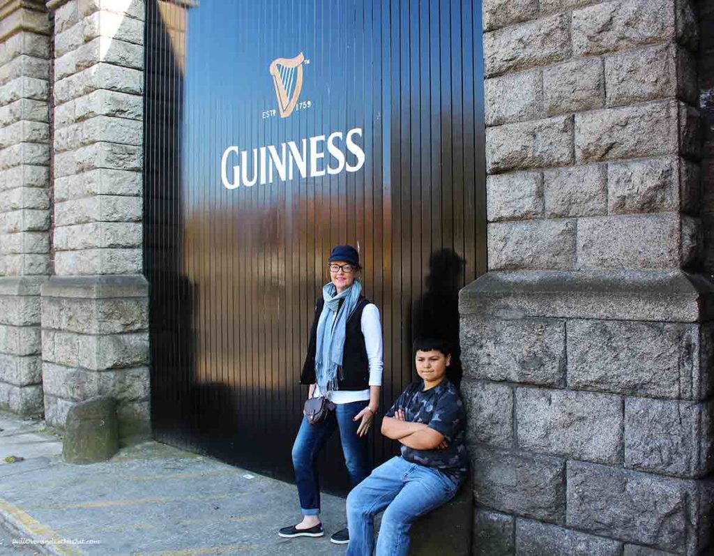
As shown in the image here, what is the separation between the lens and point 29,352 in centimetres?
950

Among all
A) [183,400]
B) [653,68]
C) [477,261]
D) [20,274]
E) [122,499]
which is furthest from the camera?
[20,274]

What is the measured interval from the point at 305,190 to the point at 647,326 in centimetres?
335

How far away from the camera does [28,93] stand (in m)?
9.52

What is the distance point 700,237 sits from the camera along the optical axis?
12.9 feet

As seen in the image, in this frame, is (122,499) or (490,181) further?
(122,499)

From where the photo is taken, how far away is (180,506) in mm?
5832

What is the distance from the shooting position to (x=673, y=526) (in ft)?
12.0

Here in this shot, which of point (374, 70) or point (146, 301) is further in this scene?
point (146, 301)

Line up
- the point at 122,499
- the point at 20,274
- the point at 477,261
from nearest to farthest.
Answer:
1. the point at 477,261
2. the point at 122,499
3. the point at 20,274

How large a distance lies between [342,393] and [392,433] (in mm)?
736

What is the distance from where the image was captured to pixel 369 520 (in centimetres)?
418

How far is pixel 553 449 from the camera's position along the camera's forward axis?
13.4 feet

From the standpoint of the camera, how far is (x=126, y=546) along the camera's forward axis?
500 cm

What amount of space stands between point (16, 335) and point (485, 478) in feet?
24.6

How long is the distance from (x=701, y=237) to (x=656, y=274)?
0.44m

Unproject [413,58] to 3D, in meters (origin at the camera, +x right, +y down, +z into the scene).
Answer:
(0.43, -1.67, 5.34)

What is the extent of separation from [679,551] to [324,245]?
355cm

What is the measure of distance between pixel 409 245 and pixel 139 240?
4.14 meters

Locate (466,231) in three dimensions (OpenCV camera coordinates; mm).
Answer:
(771, -330, 4961)

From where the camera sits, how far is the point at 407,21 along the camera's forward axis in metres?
5.38

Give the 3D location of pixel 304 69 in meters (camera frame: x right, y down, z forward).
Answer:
(-0.47, -1.86, 6.28)

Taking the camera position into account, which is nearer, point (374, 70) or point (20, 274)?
point (374, 70)
